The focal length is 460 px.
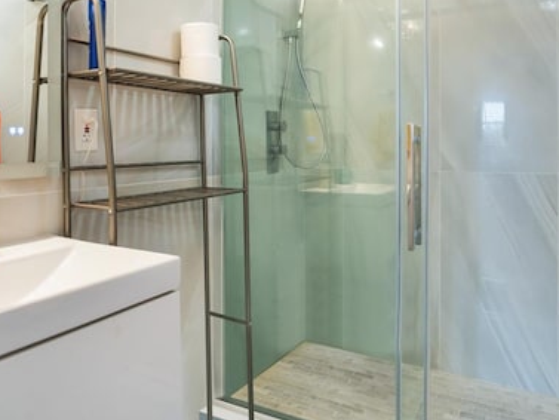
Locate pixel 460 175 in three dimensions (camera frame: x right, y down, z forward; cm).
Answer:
(81, -16, 208)

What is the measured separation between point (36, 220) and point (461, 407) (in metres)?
1.68

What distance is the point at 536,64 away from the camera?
1.90 m

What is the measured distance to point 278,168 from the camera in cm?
196

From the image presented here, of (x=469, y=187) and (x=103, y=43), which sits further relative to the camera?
(x=469, y=187)

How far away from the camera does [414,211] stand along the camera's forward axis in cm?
150

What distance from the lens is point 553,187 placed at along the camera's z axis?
1.92 meters

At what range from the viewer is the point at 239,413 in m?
1.75

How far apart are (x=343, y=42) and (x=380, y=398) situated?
1339mm

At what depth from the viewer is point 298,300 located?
7.00ft

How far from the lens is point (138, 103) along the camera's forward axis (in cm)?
141

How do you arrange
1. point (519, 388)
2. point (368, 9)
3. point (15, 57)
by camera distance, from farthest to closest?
point (519, 388) > point (368, 9) > point (15, 57)

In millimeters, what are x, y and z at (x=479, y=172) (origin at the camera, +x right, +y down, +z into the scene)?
(883, -169, 2046)

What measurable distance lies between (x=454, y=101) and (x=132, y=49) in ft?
4.63

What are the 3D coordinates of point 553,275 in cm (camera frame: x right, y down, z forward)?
(114, 26, 197)

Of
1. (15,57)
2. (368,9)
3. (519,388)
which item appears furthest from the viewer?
(519,388)

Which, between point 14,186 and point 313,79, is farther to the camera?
point 313,79

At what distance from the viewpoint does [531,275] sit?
2.01 m

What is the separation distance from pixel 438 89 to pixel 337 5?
618 mm

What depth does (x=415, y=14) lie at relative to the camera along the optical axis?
4.95ft

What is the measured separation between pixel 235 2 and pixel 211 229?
894 mm

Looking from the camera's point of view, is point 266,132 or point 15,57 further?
point 266,132

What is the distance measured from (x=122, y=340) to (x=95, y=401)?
0.31ft
